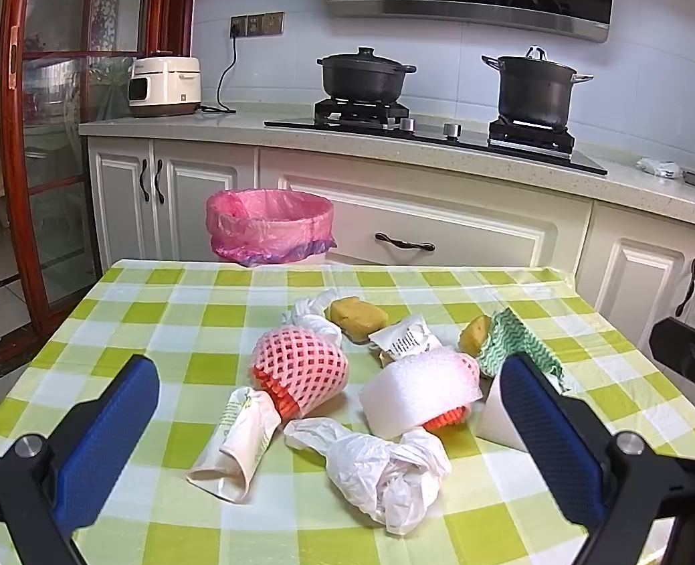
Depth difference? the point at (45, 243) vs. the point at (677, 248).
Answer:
0.65 m
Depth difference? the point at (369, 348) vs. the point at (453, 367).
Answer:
0.17 m
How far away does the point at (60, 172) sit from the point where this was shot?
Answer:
1.27 m
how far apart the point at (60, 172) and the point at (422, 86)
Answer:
1.38 m
